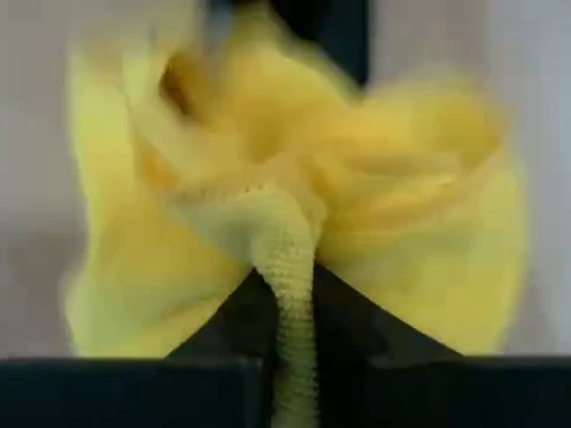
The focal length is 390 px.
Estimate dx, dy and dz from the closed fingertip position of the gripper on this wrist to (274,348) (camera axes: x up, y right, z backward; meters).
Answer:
(-0.006, -0.004, 0.040)

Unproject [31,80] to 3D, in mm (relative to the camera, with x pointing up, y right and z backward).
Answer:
(58, -110, -158)

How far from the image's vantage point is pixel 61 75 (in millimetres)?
160

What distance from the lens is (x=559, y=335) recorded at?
0.178 metres

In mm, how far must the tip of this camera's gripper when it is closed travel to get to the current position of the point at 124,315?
53

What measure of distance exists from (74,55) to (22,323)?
11.6cm

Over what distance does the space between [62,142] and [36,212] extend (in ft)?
0.103

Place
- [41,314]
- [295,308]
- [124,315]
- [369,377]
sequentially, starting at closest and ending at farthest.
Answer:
[369,377] → [295,308] → [124,315] → [41,314]

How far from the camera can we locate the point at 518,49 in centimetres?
20.1

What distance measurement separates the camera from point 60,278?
14.6 cm

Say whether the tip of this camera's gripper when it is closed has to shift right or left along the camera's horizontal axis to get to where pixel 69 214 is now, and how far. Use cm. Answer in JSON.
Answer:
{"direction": "left", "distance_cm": 9.0}

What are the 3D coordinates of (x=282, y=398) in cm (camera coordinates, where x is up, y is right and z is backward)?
(-3.9, -0.1, -8.2)

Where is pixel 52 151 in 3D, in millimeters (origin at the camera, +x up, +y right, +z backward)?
(26, -98, -154)

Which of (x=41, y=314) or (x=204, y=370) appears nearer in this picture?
(x=204, y=370)

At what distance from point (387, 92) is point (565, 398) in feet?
0.544

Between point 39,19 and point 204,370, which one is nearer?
point 204,370

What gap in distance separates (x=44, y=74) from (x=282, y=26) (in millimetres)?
106

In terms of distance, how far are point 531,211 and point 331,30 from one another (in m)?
0.124

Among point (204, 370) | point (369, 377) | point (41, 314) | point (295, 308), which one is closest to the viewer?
point (204, 370)

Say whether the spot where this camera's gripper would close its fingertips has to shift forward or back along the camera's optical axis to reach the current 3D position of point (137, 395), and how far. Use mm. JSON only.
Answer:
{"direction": "back", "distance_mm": 76}

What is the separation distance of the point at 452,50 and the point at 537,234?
96mm

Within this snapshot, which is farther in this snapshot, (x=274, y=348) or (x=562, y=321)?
(x=562, y=321)

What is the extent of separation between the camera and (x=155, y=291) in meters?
0.113

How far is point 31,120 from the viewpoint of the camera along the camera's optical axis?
155 millimetres

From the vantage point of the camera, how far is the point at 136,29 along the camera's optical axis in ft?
0.556

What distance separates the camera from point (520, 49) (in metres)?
0.202

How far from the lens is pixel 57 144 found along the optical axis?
0.155m
